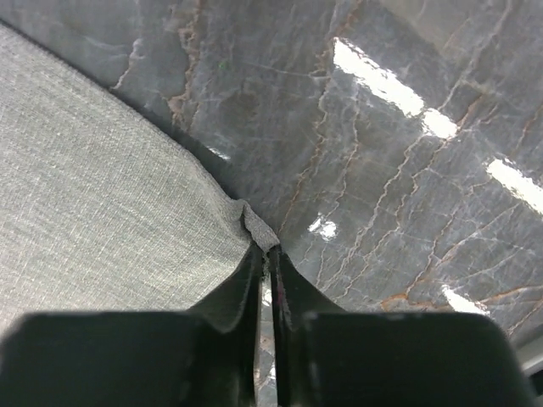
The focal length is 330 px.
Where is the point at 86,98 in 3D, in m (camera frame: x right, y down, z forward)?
(-0.067, -0.038, 0.120)

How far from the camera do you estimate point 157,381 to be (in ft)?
0.101

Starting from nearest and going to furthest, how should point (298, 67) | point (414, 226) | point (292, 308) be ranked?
point (292, 308), point (298, 67), point (414, 226)

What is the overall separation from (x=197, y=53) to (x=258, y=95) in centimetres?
2.4

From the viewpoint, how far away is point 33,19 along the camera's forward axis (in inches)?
4.22

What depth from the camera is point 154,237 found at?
152 mm

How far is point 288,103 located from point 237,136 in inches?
0.89

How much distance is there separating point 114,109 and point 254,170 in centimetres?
5.7

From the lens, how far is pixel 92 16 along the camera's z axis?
0.106m

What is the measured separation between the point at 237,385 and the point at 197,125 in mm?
90

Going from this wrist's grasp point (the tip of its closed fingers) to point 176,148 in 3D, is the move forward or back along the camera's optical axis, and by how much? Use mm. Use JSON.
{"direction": "back", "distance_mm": 21}

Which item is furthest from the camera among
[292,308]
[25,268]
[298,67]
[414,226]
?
[25,268]

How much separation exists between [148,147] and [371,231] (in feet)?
0.325

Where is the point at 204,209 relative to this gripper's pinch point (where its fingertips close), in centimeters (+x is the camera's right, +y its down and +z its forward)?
(-2.6, -1.9, -0.7)

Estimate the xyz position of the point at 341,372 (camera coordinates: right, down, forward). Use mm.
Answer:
(7, 16, 31)

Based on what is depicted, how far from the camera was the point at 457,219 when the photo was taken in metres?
0.140

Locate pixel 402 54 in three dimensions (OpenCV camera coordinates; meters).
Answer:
(0.044, -0.049, 0.109)

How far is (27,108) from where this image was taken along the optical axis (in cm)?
12.2

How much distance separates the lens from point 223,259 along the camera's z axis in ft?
0.514

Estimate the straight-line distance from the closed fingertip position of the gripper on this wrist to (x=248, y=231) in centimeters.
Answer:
1.2

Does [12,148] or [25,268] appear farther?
[25,268]

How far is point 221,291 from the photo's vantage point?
3.61 inches

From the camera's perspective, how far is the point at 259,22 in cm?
10.5

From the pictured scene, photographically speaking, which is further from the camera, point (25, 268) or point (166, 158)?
point (25, 268)

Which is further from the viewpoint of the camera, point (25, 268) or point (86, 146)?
point (25, 268)

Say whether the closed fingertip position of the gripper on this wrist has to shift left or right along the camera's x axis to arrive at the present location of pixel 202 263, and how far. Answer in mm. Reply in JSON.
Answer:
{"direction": "left", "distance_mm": 30}
